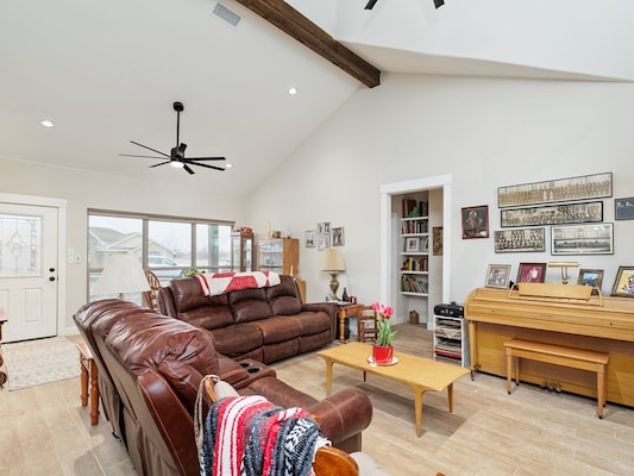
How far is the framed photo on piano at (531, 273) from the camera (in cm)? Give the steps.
Opposite edges: (517, 272), (545, 272)
True size: about 30.3 cm
Size in the image = 545 - 517 = 28 px
Focal length: about 320 px
Depth = focal length * true size / size in the image = 320 * 30.3 / 28 = 346.3 cm
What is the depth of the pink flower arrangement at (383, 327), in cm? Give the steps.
Opposite edges: (382, 303), (386, 346)
True size: about 35.3 cm
Size in the image = sqrt((386 - 382)^2 + (346 - 303)^2) = 43 px
Depth = focal length * true size / size in the image = 320 * 35.3 / 43 = 262.7 cm
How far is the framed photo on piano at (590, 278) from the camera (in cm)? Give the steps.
Opposite edges: (578, 276), (602, 280)
True size: about 24.1 cm
Size in the image = sqrt((602 - 578)^2 + (280 - 276)^2) = 24 px
Depth = focal length * true size / size in the image = 320 * 24.1 / 24 = 321.3 cm
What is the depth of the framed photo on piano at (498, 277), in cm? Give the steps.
Opposite edges: (486, 276), (510, 276)
True size: about 27.5 cm
Size in the image = 510 - 486 = 24 px
Depth = focal length * true size / size in the image = 320 * 27.5 / 24 = 366.7 cm
